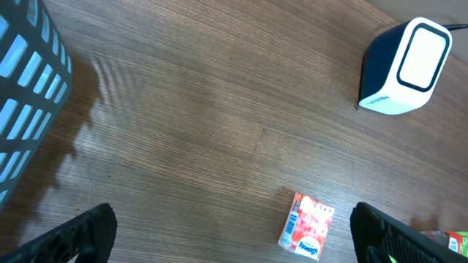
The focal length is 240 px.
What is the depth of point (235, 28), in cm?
33.6
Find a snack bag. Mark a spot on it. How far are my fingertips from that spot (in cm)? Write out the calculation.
Where the fingertips would meet: pixel (232, 216), depth ≈ 9.5 cm
Snack bag: pixel (303, 237), depth ≈ 30.5 cm
Forward = object depth - fingertip depth = 30.5 - 9.5 = 21.0 cm
Right of the fingertips ≈ 8.9 cm
Down from the fingertips ≈ 10.2 cm
Distance = sqrt(forward^2 + right^2 + down^2) = sqrt(21.0^2 + 8.9^2 + 10.2^2) = 25.0 cm
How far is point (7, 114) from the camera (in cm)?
16.6
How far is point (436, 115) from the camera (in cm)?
44.2
